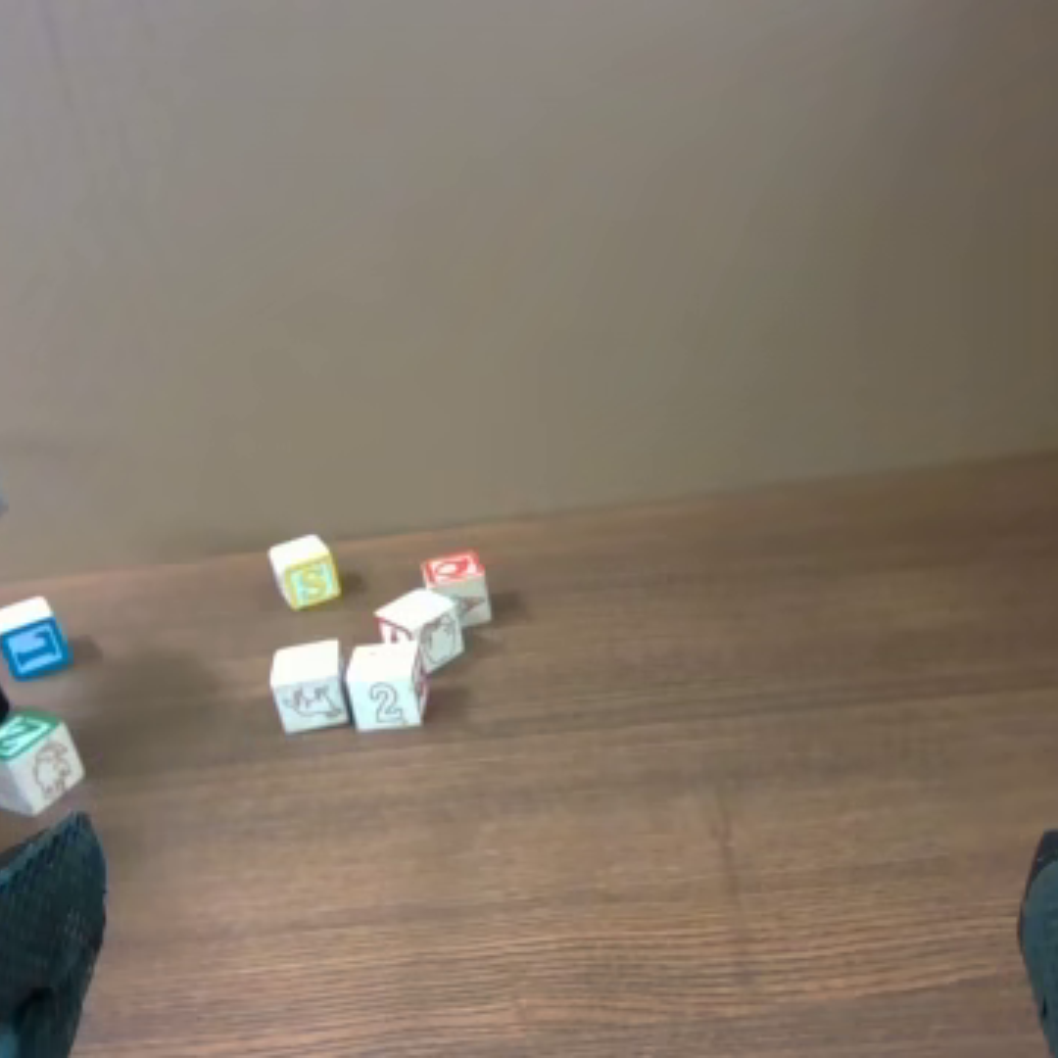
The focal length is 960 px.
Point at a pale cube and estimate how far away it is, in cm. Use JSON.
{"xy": [386, 677], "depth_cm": 43.3}
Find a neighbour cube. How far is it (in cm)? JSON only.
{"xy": [27, 765], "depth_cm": 40.7}
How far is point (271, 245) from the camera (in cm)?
56.6
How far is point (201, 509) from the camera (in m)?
0.633
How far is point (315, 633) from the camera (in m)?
0.532
